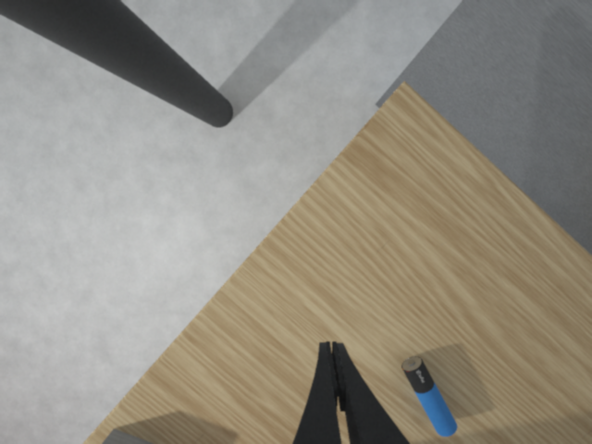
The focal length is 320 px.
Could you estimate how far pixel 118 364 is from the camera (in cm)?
109.2

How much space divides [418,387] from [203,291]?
0.880 meters

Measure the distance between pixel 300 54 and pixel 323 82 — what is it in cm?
10.4

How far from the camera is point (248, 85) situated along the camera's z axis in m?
0.952

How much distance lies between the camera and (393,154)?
25.6cm

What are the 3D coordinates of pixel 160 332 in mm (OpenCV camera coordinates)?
(-446, 364, 1069)

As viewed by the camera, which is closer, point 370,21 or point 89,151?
point 370,21

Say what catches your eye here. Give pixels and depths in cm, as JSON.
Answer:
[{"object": "battery", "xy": [429, 396], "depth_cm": 26.2}]

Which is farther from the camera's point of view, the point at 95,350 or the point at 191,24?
the point at 95,350

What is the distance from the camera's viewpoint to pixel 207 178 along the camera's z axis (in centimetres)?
99.5

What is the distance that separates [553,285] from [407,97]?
192 millimetres

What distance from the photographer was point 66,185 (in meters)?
1.020

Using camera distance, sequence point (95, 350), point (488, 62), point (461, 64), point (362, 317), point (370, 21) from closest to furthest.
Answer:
point (362, 317) < point (488, 62) < point (461, 64) < point (370, 21) < point (95, 350)

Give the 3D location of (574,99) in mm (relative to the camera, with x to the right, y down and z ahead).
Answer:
(335, -147, 391)

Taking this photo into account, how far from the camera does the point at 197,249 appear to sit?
1.026 metres

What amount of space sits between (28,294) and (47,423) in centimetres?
46.7

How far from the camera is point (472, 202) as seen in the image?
25.8 centimetres

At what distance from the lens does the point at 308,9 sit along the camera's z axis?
91.7 centimetres
